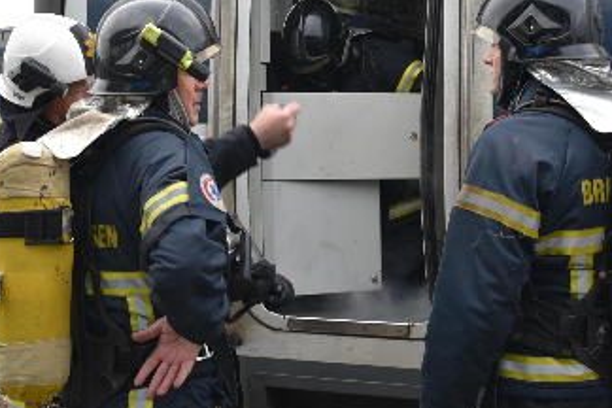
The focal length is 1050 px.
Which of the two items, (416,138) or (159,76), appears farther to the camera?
(416,138)

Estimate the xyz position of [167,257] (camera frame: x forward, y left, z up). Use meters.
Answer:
(2.57, 0.33, -0.13)

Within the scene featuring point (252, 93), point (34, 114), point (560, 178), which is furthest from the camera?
point (252, 93)

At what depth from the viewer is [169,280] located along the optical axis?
2.57 m

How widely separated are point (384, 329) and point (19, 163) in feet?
4.93

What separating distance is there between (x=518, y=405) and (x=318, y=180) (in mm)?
1536

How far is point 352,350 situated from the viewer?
3708 mm

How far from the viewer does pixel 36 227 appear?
2.64 meters

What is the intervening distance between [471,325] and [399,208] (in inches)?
72.2

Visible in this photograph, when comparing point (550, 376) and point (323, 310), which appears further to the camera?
point (323, 310)

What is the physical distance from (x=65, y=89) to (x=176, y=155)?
29.8 inches

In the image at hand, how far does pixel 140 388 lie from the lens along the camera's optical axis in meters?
2.81

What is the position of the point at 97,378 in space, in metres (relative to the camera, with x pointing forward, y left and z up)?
(2.85, 0.55, -0.46)

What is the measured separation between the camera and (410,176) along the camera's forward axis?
159 inches

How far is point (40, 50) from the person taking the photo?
321 cm

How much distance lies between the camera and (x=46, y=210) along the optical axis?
2.64 metres

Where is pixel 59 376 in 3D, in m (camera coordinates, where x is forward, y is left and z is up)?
(2.71, 0.62, -0.43)

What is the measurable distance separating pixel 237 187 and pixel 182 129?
3.54 ft

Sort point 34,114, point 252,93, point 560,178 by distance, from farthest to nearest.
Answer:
point 252,93
point 34,114
point 560,178

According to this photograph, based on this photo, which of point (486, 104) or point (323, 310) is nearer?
point (486, 104)

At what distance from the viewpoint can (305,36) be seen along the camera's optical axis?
434 centimetres

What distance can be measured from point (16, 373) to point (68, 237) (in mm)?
357

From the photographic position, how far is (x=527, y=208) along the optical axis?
2.56 m
